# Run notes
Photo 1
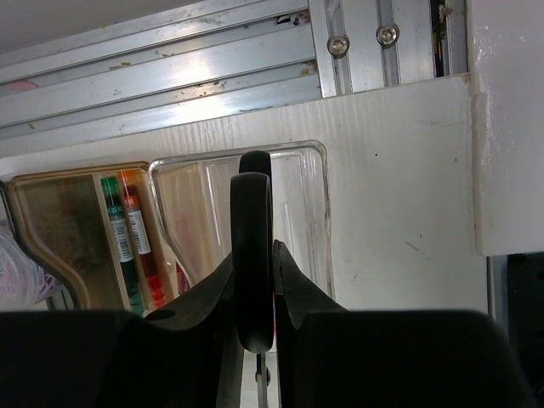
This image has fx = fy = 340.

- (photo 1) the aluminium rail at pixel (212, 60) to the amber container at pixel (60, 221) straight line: 141 mm.
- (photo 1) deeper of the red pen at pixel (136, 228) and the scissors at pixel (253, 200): The red pen.
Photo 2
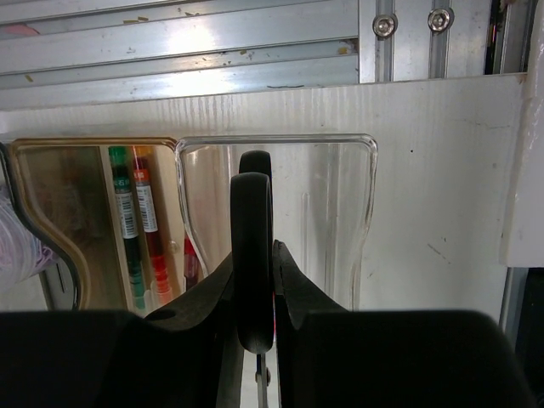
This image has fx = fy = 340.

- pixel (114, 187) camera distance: 210 mm.
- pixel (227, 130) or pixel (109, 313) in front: Pixel (109, 313).
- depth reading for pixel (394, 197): 197 mm.
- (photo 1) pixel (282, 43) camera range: 212 mm.
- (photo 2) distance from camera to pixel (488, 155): 183 mm.
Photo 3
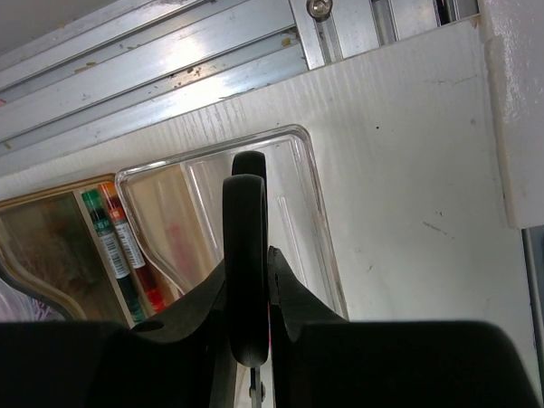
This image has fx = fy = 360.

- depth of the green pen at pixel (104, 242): 220 mm.
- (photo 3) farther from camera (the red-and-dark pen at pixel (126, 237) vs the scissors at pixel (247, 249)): The red-and-dark pen.
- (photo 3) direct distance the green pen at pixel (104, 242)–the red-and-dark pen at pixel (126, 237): 15 mm.
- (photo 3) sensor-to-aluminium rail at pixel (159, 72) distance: 217 mm.
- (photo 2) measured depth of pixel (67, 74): 221 mm.
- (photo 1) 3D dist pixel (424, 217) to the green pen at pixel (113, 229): 201 mm.
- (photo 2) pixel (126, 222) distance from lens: 210 mm.
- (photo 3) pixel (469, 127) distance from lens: 179 mm.
